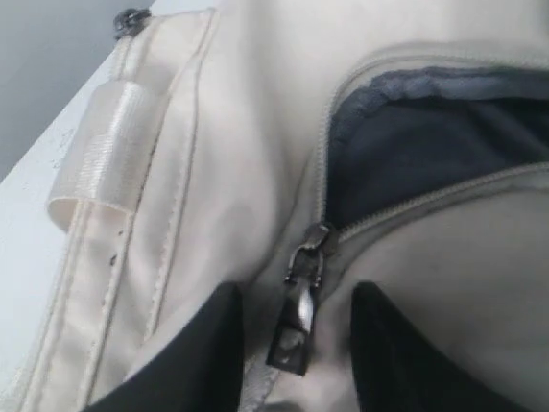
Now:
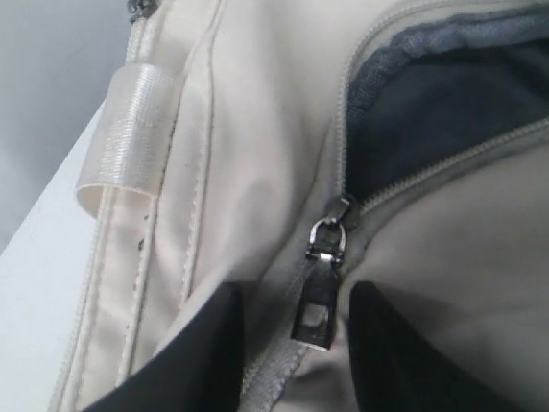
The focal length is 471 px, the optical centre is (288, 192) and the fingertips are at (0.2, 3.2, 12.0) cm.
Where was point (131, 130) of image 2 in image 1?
[111, 145]
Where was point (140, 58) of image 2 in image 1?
[124, 75]
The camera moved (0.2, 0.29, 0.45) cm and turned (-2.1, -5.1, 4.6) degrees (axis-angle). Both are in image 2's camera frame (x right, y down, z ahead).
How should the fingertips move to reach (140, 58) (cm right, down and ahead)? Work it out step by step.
Same point in image 1: (124, 75)
Lens distortion: small, but the point shifts too little to triangulate reliably
Depth by eye ≈ 13.7 cm
Right of the camera = (x - centre x) · depth / focal length = (140 - 288) · 13.7 / 471 = -4.3 cm
Down from the camera = (y - centre y) · depth / focal length = (58 - 192) · 13.7 / 471 = -3.9 cm
From the fingertips = (right, down, depth) - fingertips = (-4.3, -3.9, 13.7) - (0.2, 3.2, 12.0) = (-4.5, -7.1, 1.7) cm
Would the fingertips close on that exact spot? no
